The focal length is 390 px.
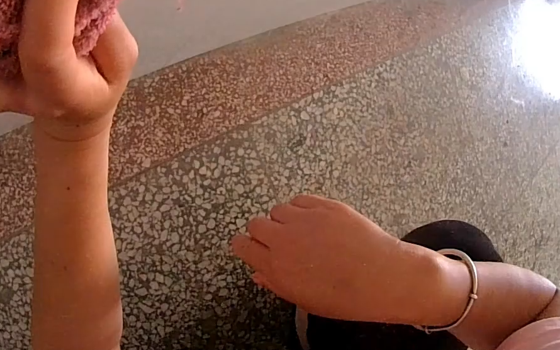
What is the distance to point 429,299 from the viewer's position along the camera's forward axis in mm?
224

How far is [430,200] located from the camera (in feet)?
2.93

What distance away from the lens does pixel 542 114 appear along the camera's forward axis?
124.3cm

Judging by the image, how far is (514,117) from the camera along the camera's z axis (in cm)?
112.2

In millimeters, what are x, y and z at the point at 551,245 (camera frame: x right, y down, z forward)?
(1118, 331, 1308)

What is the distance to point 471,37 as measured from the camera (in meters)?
1.00

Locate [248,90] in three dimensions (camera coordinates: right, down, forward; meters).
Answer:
(-0.054, -0.142, 0.647)

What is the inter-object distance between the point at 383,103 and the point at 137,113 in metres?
0.51

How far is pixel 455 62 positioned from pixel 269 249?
0.89 metres

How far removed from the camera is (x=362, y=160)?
783mm

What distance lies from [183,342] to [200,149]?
0.33m

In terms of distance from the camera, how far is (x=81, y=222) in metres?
0.21

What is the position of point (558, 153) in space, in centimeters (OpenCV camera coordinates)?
(118.3, -5.1, 134.0)

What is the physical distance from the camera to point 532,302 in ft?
0.84

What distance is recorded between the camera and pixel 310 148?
0.72 meters
